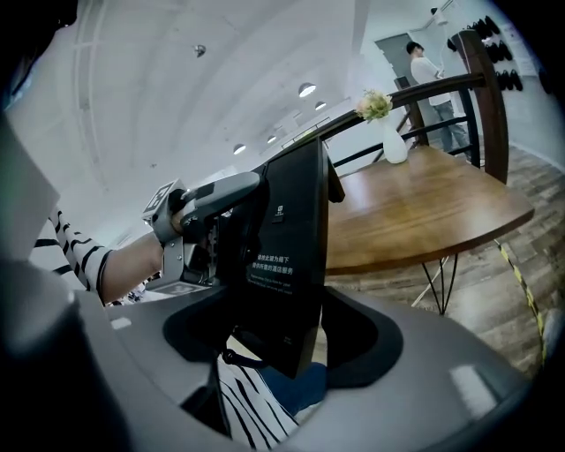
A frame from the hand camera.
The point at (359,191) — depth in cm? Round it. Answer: The point at (359,191) sits about 55 centimeters away.
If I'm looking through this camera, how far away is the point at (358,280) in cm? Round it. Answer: About 30 centimeters from the camera.
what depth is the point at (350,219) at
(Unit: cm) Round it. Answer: I'd estimate 45 centimeters.
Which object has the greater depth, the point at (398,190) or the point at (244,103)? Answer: The point at (244,103) lies farther out.
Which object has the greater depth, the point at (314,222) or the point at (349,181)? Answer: Probably the point at (349,181).
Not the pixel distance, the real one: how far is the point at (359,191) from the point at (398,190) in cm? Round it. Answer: Around 18 centimeters.
